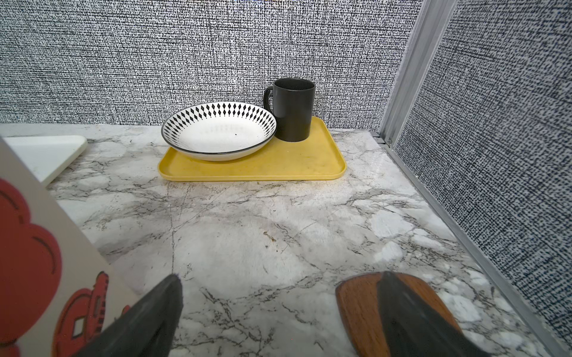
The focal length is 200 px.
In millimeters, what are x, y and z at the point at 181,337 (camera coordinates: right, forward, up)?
(-80, 165, -127)

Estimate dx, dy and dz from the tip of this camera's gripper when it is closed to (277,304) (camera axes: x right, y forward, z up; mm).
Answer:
(-1, 92, -63)

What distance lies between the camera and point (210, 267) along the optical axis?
8.33 inches

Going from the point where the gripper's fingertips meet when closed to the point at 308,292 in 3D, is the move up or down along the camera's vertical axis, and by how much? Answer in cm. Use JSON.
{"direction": "down", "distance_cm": 5.9}

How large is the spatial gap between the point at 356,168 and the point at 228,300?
0.929 feet

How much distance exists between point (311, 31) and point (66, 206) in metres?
0.493

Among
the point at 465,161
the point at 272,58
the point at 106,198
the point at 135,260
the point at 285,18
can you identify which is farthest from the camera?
the point at 272,58

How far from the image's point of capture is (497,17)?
0.284 m

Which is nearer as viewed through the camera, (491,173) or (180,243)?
(180,243)

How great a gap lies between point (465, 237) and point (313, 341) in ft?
0.770

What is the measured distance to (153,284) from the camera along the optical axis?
197 millimetres

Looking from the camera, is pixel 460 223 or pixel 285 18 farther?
pixel 285 18

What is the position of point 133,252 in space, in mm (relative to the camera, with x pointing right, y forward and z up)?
(-162, 223, -82)

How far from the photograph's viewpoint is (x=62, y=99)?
46.1cm

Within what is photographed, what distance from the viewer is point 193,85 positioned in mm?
459

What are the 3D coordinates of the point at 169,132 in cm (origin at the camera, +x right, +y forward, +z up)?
(-20.1, 36.7, 7.1)

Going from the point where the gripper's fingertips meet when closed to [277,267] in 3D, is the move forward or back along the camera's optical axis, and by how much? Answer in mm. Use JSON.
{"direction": "forward", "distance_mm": 118}

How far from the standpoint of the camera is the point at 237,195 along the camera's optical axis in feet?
0.971

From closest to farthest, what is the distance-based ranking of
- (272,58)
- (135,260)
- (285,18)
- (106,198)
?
(135,260), (106,198), (285,18), (272,58)

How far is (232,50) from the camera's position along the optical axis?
42.3 cm

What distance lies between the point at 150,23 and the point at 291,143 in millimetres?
353

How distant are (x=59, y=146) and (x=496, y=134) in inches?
29.01

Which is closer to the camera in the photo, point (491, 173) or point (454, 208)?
point (491, 173)

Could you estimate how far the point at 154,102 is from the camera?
18.67 inches

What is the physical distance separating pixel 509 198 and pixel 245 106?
1.542 feet

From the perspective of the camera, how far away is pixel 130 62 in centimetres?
42.7

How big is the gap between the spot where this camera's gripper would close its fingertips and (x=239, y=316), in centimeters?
11.3
